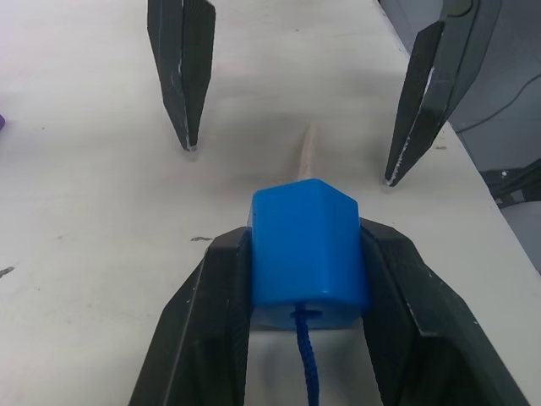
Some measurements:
(1) Depth estimate for the point at (x=345, y=234), please.
Solution: It's 8.1 cm away.
(2) Tell which is farther away: the point at (x=274, y=134) or the point at (x=274, y=235).
Solution: Probably the point at (x=274, y=134).
(3) The point at (x=367, y=243) to the point at (x=274, y=235), how far?
Solution: roughly 2.3 cm
(4) distance the point at (x=101, y=304) and the point at (x=345, y=234)
Solution: It comes to 7.6 cm.
(5) the camera and the point at (x=367, y=243) less than 4 cm apart? Reply YES or NO.
Solution: NO
(6) Taking depth into account, what's the distance between the point at (x=274, y=134) and the point at (x=452, y=83)?
Solution: My estimate is 6.6 cm.
(7) Find the distance between the point at (x=101, y=304) and the camera.
Solution: That's 10.0 cm.
